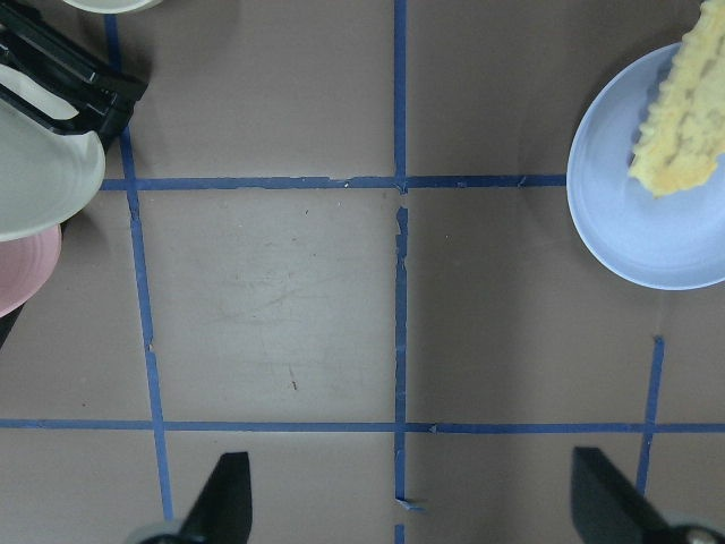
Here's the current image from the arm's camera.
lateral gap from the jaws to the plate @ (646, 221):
23.4 centimetres right
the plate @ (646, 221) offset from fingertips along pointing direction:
30.8 centimetres
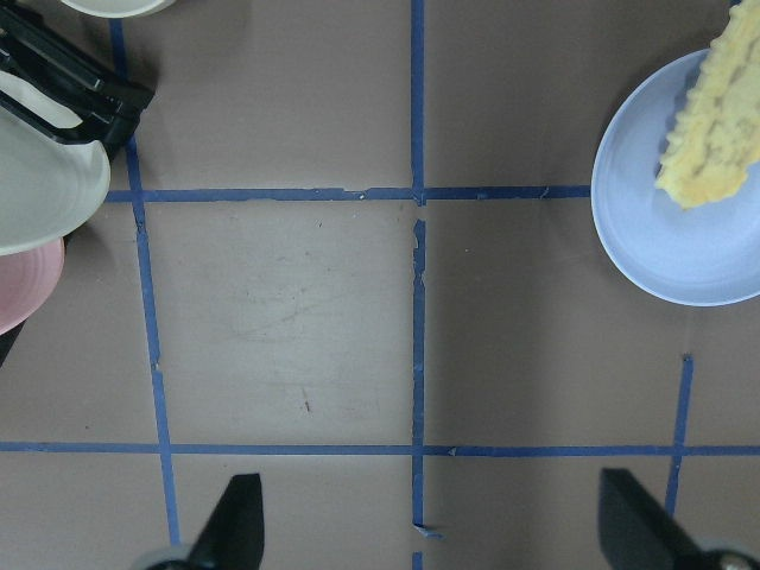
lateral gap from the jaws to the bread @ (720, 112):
24.5 centimetres right
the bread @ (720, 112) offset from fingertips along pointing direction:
27.5 centimetres
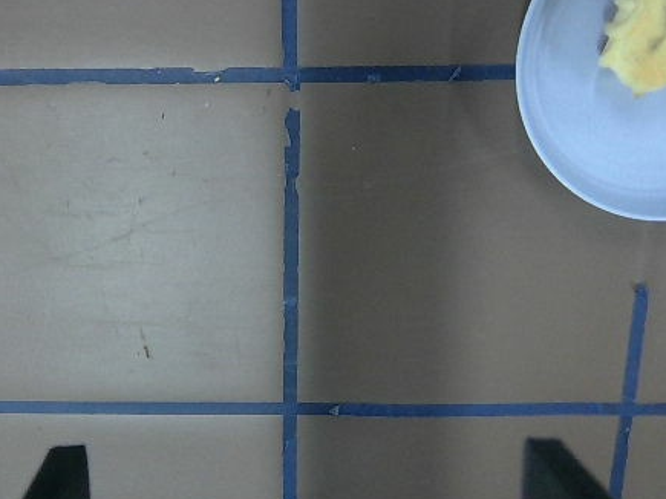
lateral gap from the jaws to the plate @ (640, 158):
24.6 centimetres right
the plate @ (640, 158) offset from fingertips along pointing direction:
30.9 centimetres
